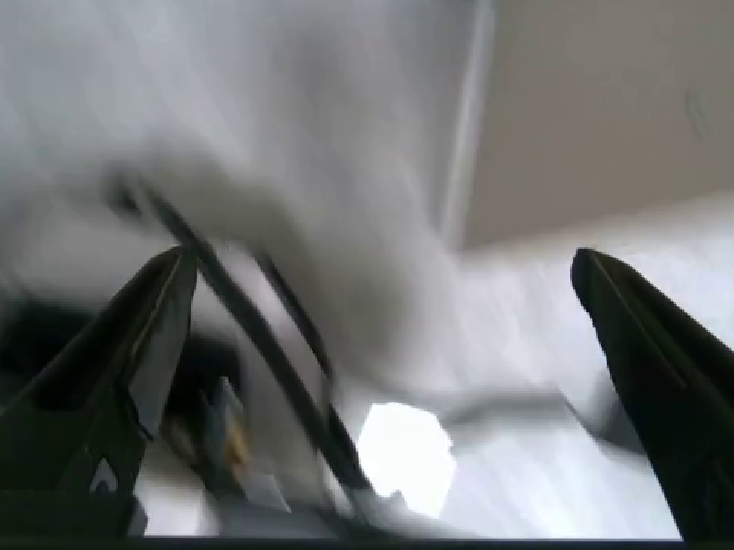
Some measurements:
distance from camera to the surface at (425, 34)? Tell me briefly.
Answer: The estimated depth of the surface at (425, 34) from the camera is 752 millimeters.
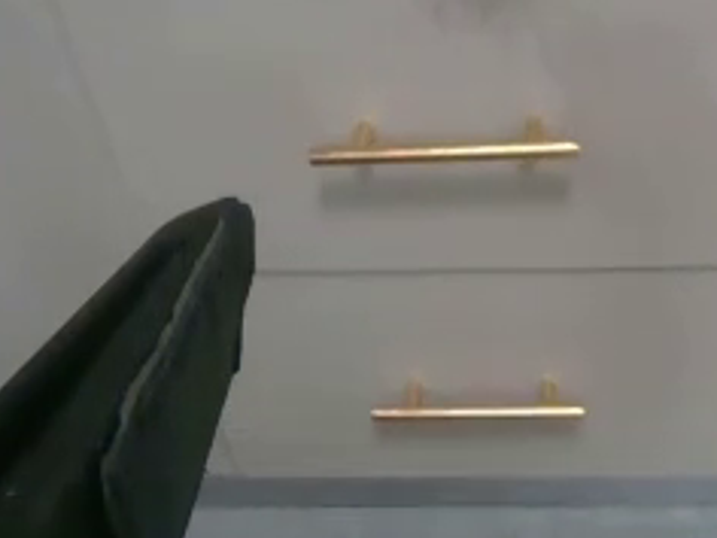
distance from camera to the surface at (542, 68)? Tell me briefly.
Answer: The estimated depth of the surface at (542, 68) from the camera is 532 millimeters.
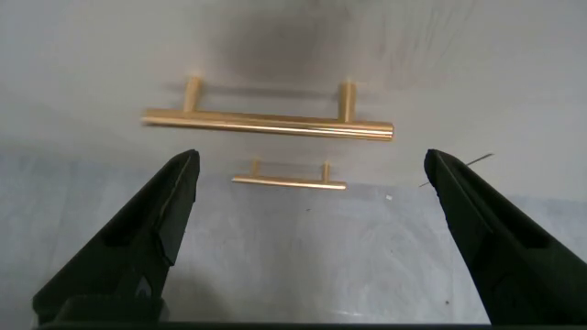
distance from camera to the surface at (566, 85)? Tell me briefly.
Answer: The estimated depth of the surface at (566, 85) from the camera is 165 millimeters.
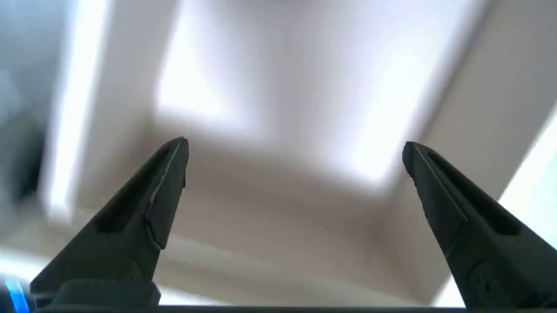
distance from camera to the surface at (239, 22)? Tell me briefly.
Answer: The estimated depth of the surface at (239, 22) from the camera is 315 millimeters.
